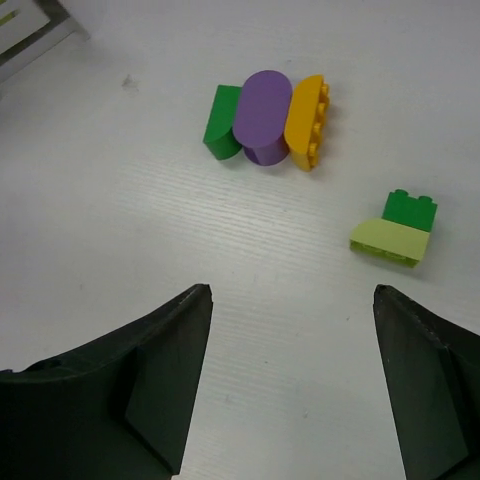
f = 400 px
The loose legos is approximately 38 mm in width.
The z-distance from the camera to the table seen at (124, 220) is 310 mm.
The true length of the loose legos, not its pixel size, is 68 mm.
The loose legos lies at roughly 278 mm from the camera.
